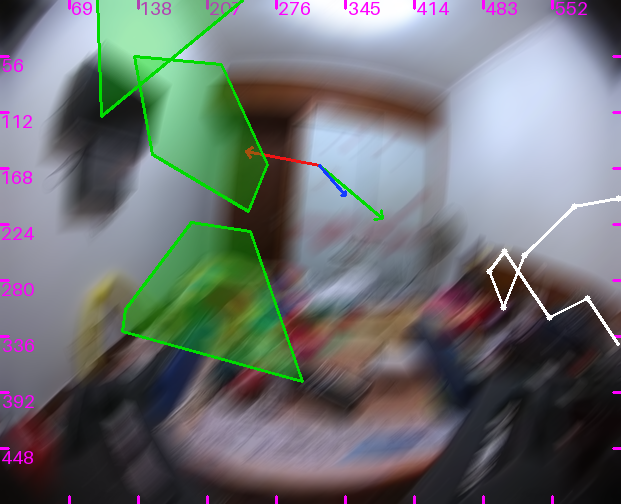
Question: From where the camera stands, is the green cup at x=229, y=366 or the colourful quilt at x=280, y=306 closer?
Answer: green cup

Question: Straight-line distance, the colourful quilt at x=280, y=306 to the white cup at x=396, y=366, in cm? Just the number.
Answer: 71.9

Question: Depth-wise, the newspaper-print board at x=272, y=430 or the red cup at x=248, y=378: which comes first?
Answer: newspaper-print board

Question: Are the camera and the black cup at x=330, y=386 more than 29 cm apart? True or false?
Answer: True.

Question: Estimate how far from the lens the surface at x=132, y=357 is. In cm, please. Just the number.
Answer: 53.8

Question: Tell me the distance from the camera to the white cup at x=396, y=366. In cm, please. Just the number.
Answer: 52.1

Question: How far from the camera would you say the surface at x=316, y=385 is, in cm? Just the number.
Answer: 46.9

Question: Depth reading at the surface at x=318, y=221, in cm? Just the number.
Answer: 243.2

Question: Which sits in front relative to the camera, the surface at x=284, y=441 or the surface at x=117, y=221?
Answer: surface at x=284, y=441

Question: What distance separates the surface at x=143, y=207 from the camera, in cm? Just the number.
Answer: 139.5

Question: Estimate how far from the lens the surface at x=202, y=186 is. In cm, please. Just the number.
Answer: 242.1

